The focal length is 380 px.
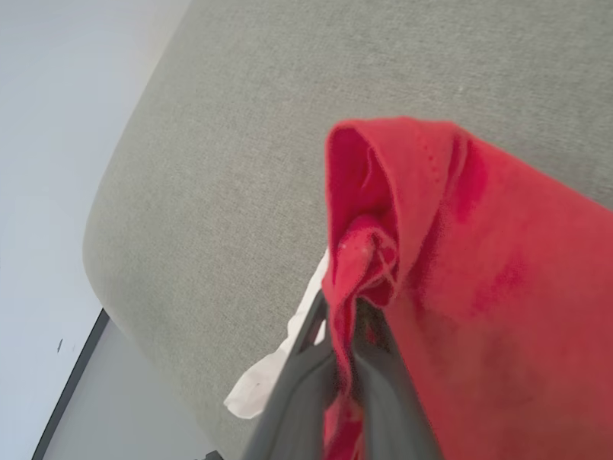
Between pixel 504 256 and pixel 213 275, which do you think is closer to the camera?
pixel 504 256

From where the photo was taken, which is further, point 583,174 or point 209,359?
point 209,359

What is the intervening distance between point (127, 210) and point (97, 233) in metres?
0.07

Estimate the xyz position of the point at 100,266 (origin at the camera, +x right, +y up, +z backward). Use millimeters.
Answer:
(-224, -40, -432)

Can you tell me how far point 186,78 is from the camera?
418mm

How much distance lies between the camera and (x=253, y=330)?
0.880 ft

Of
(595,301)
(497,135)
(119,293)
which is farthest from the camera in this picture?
(119,293)

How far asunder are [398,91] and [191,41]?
1.006 feet

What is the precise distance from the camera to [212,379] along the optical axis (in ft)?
0.94

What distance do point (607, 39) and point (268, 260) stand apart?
0.24m

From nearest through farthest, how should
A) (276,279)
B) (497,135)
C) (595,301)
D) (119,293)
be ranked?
(595,301), (497,135), (276,279), (119,293)

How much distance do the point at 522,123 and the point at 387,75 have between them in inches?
3.89

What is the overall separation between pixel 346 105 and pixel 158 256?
0.22m

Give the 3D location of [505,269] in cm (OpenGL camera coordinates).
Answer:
(8.7, -1.7, -15.7)

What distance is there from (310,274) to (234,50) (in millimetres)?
254

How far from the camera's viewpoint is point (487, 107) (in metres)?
0.20

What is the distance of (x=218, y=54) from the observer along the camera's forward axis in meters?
0.39

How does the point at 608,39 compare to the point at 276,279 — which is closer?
the point at 608,39

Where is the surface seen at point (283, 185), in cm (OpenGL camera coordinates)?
(-1.6, 3.3, -27.9)

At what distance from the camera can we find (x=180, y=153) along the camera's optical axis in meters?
0.38

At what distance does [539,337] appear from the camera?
150mm

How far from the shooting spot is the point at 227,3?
1.391ft

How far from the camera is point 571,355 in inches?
5.63
